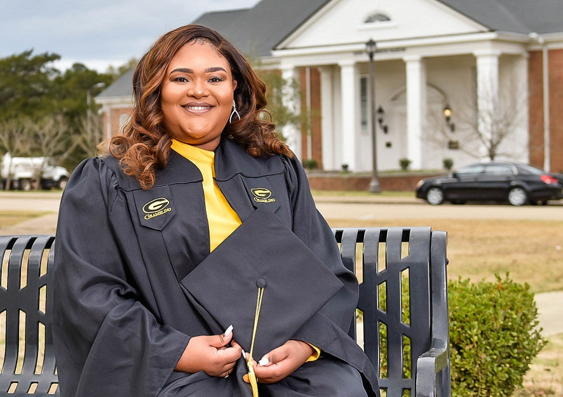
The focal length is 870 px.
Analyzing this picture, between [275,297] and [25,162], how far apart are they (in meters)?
46.8

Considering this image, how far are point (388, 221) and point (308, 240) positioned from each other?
648 inches

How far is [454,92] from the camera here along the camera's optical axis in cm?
3822

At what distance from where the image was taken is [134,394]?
3.00m

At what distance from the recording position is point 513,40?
34750 millimetres

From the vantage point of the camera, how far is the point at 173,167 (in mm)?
3338

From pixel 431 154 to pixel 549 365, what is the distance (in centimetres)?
3206

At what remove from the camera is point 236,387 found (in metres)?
3.03

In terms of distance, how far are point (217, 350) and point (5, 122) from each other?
56.0 m

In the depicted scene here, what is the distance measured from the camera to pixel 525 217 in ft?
67.4

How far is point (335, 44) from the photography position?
3722cm

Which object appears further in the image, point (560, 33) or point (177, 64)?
point (560, 33)

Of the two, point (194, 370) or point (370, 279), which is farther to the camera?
point (370, 279)

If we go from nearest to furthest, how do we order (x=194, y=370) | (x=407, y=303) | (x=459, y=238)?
(x=194, y=370)
(x=407, y=303)
(x=459, y=238)

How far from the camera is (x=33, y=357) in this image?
4074 mm

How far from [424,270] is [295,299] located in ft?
2.82

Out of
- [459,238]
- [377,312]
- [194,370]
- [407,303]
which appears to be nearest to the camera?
[194,370]

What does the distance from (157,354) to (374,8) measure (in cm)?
3545

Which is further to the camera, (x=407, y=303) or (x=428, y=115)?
(x=428, y=115)

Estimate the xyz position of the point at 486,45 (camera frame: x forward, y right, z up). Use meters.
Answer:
(33.81, 7.98, 5.96)

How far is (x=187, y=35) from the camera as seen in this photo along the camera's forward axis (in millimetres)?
3346

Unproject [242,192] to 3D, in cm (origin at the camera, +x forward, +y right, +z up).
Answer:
(335, -15, 2)

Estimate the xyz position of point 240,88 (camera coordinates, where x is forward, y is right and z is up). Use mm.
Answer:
(3652, -172, 462)
